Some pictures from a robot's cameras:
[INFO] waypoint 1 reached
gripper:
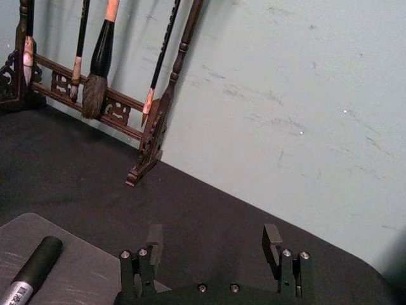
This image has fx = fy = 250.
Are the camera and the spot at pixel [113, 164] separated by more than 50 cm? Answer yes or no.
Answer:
no
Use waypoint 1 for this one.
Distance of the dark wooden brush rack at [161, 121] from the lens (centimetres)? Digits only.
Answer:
35.9
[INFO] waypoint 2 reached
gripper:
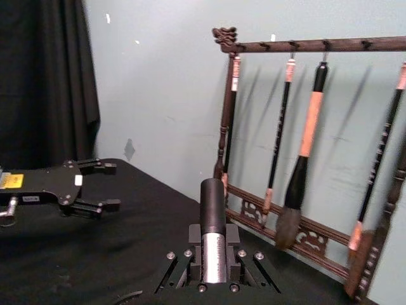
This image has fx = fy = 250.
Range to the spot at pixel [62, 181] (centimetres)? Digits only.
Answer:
33.6
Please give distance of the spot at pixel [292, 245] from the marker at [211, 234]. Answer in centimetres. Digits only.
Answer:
25.4
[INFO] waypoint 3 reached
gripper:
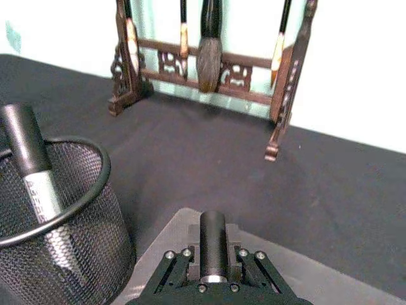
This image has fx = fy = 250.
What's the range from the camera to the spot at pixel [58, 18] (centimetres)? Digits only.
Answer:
50.2
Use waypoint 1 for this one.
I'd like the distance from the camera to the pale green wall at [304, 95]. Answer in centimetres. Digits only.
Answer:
34.3
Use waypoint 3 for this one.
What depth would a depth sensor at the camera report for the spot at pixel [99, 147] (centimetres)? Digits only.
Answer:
16.1
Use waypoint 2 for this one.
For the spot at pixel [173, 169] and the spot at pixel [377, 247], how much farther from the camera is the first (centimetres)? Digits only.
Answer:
36.5
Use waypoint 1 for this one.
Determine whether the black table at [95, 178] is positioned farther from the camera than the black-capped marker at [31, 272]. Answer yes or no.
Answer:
yes
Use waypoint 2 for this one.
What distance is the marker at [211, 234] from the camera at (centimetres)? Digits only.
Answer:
15.0
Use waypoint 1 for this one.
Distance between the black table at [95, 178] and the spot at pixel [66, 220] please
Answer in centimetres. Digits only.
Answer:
8.4
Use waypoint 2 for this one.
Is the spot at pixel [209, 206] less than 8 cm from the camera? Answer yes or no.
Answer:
no
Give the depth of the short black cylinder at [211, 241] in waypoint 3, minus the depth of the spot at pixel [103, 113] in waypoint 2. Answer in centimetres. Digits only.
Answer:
-77.0
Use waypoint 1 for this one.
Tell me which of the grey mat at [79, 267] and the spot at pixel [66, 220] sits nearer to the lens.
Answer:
grey mat at [79, 267]
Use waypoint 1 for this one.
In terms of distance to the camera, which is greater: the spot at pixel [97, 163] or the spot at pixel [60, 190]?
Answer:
spot at pixel [97, 163]
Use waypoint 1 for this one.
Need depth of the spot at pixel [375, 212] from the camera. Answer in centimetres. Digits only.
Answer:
36.8
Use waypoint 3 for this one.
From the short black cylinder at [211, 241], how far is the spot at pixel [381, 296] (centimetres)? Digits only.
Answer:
14.0
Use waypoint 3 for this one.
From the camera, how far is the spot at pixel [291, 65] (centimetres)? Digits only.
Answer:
27.4
